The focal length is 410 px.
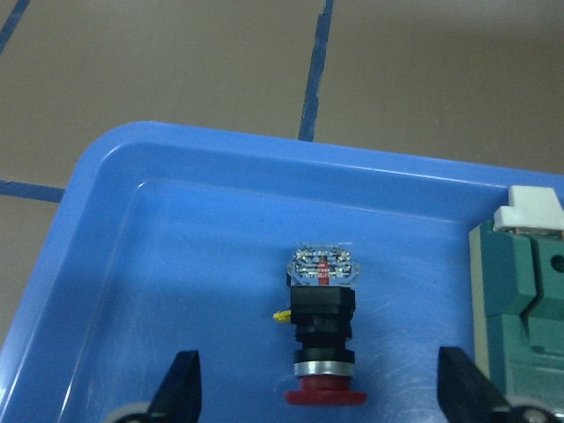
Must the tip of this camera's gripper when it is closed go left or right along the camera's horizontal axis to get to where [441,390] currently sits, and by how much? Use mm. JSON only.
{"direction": "right", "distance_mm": 43}

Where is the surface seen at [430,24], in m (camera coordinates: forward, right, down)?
(0.303, 0.108, -0.139)

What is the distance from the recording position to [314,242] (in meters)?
0.23

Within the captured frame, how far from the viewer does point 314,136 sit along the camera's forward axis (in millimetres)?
261

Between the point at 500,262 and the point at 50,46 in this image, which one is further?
the point at 50,46

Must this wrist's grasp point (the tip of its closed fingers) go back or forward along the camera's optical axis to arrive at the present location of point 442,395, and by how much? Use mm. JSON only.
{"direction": "back", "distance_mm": 19}

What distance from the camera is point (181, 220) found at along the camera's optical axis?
0.24 m

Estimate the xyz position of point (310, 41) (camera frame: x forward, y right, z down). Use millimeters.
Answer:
(296, 18, -123)

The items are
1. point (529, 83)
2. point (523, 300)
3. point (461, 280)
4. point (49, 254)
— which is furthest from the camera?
point (529, 83)

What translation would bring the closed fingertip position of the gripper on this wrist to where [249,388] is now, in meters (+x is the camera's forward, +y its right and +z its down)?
(0.043, -0.030, 0.030)

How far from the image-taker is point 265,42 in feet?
0.97

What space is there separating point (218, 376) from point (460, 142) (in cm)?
19.9

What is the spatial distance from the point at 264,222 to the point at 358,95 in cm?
10.9

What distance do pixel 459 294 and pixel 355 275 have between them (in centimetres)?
5.8

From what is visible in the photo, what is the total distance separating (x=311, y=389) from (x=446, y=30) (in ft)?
0.87

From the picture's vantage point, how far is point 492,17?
12.09 inches

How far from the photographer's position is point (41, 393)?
0.19 metres

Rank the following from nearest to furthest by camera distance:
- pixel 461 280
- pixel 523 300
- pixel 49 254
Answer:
pixel 523 300 < pixel 49 254 < pixel 461 280

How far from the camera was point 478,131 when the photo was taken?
26.1cm

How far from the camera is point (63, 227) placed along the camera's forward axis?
0.21m

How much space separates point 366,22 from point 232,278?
0.702 feet

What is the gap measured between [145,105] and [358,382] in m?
0.21

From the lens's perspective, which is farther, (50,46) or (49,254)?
(50,46)

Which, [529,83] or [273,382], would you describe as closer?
[273,382]

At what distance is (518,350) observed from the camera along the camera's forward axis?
7.18 inches

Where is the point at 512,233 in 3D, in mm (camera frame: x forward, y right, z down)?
(200, 111, 11)

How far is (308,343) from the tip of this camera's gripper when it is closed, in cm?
3.3
